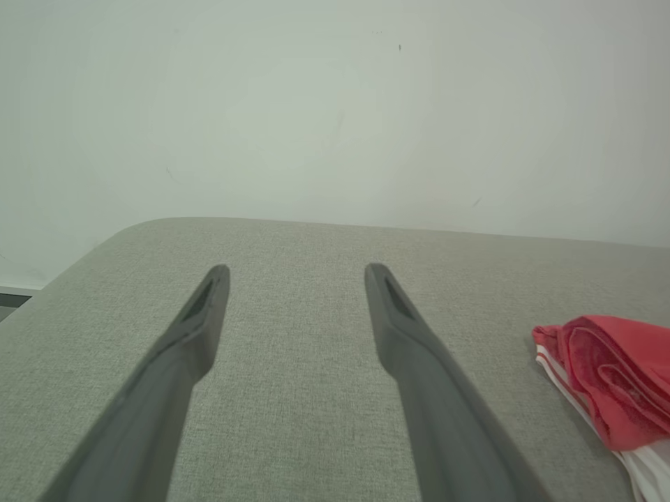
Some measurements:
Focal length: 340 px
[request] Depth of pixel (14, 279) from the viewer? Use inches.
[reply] About 28.7 inches
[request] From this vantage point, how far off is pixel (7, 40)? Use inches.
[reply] About 20.9 inches
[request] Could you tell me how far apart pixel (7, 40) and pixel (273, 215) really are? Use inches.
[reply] About 22.7 inches
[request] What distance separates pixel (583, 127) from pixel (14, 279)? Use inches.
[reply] About 49.1 inches
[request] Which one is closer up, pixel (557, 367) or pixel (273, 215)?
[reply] Pixel (557, 367)
